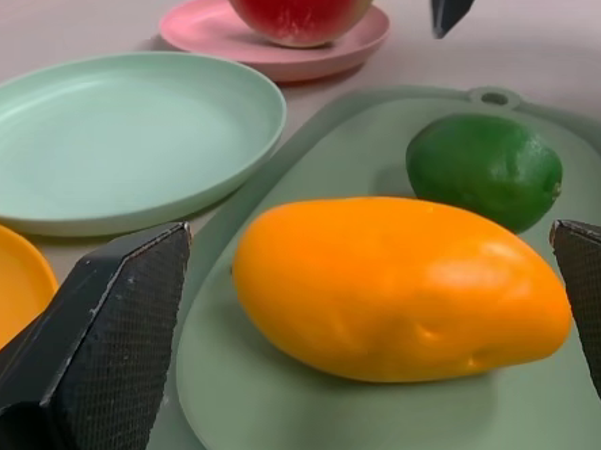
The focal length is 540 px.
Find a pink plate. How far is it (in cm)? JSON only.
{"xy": [205, 25], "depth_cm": 48.0}
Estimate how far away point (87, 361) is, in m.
0.062
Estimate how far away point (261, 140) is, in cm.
30.9
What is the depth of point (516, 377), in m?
0.181
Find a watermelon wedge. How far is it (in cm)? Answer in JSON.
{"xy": [299, 8], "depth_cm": 38.4}
